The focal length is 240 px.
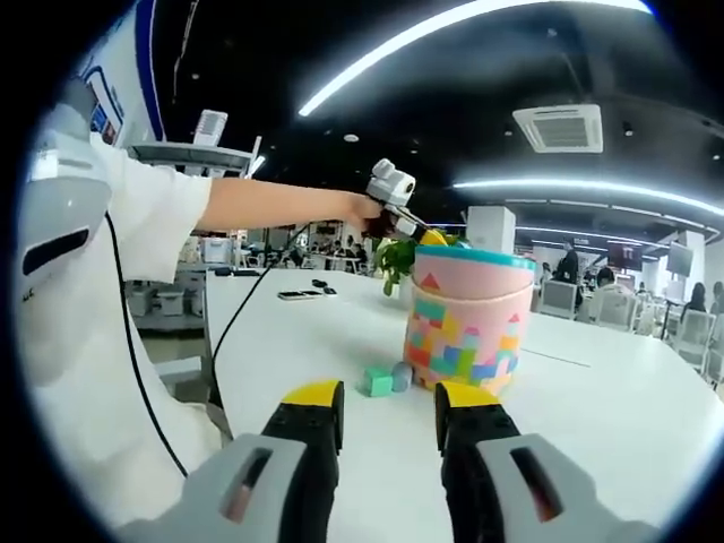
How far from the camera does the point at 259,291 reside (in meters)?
0.840

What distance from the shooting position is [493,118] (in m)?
2.053

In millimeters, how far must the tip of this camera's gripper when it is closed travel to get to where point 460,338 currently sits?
185

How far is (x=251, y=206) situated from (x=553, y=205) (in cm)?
585.4

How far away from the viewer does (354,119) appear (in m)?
2.658

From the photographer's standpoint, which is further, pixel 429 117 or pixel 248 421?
pixel 429 117

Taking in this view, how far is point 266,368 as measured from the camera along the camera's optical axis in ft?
1.012

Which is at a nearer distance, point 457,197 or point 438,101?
point 438,101

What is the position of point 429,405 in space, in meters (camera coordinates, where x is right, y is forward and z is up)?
(0.062, 0.269, -0.166)

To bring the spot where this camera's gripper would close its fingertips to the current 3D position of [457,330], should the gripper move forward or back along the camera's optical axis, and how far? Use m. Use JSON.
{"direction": "forward", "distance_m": 0.160}

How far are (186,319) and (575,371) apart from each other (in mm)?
2721

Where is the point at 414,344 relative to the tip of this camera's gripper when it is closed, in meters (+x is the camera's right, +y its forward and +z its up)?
(0.039, 0.212, -0.045)

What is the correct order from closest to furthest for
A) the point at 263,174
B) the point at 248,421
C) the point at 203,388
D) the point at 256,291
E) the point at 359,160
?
the point at 248,421
the point at 203,388
the point at 256,291
the point at 359,160
the point at 263,174

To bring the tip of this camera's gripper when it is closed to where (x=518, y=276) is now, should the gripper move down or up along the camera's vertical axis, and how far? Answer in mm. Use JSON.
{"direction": "up", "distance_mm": 55}

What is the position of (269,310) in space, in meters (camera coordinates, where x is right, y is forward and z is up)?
(-0.314, 0.617, -0.097)

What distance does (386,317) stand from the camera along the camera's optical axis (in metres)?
0.713

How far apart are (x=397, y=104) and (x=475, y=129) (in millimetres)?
1025

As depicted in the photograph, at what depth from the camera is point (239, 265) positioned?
1.951 metres

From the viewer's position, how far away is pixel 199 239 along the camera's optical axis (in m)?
1.775

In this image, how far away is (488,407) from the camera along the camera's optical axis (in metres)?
0.077

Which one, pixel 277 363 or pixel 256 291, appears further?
pixel 256 291

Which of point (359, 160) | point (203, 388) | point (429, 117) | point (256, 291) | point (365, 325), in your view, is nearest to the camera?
point (203, 388)

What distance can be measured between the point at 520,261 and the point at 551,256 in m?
6.115

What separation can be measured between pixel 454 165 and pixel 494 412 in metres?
4.207

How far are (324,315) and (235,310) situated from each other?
25.3cm

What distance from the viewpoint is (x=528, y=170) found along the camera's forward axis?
2.976 meters

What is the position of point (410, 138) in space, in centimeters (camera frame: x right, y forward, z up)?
(42.5, 301.9, 200.2)
